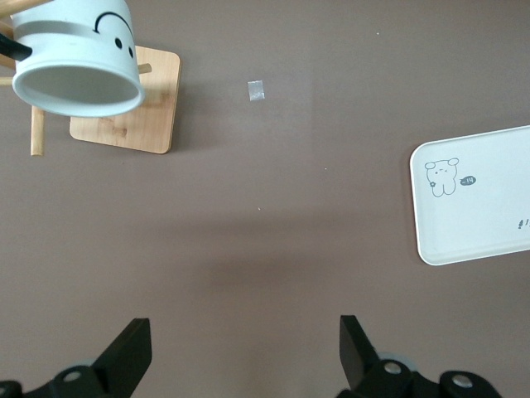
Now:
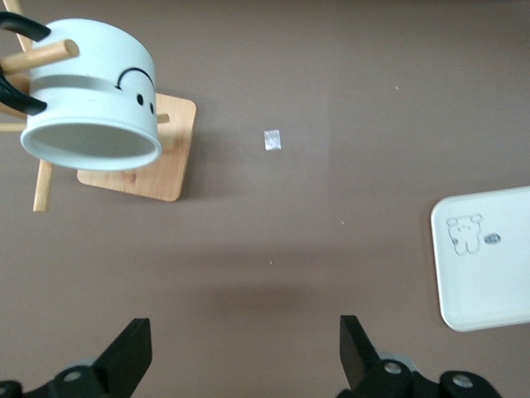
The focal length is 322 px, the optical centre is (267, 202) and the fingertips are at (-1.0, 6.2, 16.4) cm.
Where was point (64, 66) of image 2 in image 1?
[43, 12]
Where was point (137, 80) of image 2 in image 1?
[113, 24]
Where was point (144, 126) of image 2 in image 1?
[124, 68]
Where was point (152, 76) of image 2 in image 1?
[128, 21]
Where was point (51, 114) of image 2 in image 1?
[37, 58]
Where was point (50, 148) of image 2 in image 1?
[40, 94]
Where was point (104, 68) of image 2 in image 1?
[81, 13]
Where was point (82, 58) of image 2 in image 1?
[59, 3]
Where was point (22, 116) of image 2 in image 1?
[11, 62]
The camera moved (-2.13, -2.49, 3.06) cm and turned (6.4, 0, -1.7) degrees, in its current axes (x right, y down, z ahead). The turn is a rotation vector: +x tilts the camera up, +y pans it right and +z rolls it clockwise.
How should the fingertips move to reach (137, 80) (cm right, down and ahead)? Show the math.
Same point in image 1: (113, 24)
Lens distortion: small
With the camera's turn undone = (113, 24) rotated by (-6.4, 0, 1.7) degrees = (126, 64)
Disparity in y = 64 - 80 = -16 px
Pixels from centre = 64 - 202 = -138 px
Depth = (focal length * move down - pixels from centre * move ahead) / disparity = (322 * (-2.49) - (-138) * 3.06) / (-16) = (-801.78 - (-422.28)) / (-16) = -379.5 / (-16) = 23.7 cm
Right of the camera = (x - centre x) * depth / focal length = (137 - 267) * 23.7 / 322 = -9.6 cm
Down from the camera = (y - centre y) * depth / focal length = (80 - 202) * 23.7 / 322 = -9.0 cm
From the fingertips = (right, down, depth) - fingertips = (-9.6, -9.0, 23.7) - (-1.0, 6.2, 16.4) = (-8.6, -15.2, 7.3) cm
Between the fingers? no
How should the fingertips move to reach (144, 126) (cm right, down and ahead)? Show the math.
Same point in image 1: (124, 68)
Lens distortion: small
With the camera's turn undone = (124, 68) rotated by (-6.4, 0, 1.7) degrees = (133, 105)
Disparity in y = 105 - 126 = -21 px
Pixels from centre = 105 - 202 = -97 px
Depth = (focal length * move down - pixels from centre * move ahead) / disparity = (322 * (-2.49) - (-97) * 3.06) / (-21) = (-801.78 - (-296.82)) / (-21) = -504.96 / (-21) = 24.0 cm
Right of the camera = (x - centre x) * depth / focal length = (144 - 267) * 24.0 / 322 = -9.2 cm
Down from the camera = (y - centre y) * depth / focal length = (126 - 202) * 24.0 / 322 = -5.7 cm
From the fingertips = (right, down, depth) - fingertips = (-9.2, -5.7, 24.0) - (-1.0, 6.2, 16.4) = (-8.2, -11.9, 7.6) cm
Between the fingers? no
